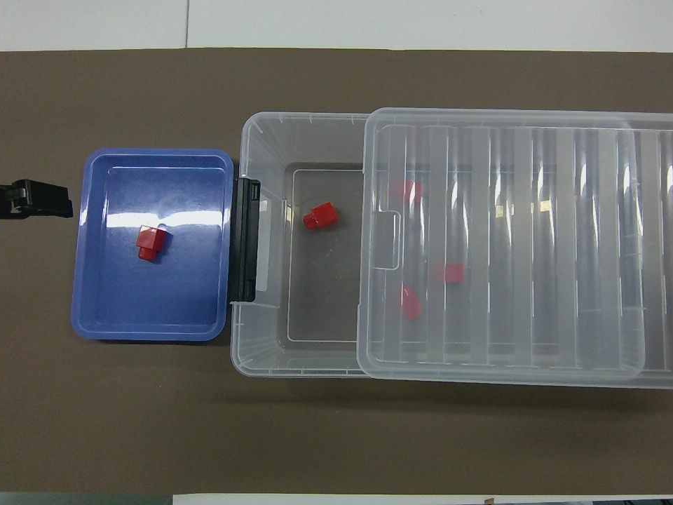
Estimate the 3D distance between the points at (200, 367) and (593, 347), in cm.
63.7
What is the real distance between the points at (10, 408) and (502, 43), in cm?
108.9
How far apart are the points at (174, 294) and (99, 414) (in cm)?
23.7
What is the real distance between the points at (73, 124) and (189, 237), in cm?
31.2
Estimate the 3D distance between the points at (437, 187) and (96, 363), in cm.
66.0
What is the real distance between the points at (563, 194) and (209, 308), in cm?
61.0
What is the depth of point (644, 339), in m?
0.660
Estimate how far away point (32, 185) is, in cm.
48.5
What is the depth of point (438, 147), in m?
0.701
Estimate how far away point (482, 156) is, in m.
0.695
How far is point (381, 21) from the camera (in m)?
0.911
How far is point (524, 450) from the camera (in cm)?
81.5
